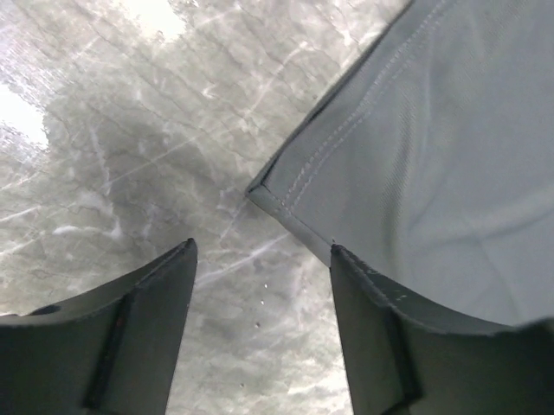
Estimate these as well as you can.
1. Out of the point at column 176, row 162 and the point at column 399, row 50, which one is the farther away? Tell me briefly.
The point at column 399, row 50, by depth.
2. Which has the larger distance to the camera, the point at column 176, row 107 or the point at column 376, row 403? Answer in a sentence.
The point at column 176, row 107 is the more distant one.
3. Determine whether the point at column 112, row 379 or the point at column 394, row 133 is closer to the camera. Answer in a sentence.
It's the point at column 112, row 379.
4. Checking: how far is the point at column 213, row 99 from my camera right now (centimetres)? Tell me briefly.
Close to 13.7 centimetres.
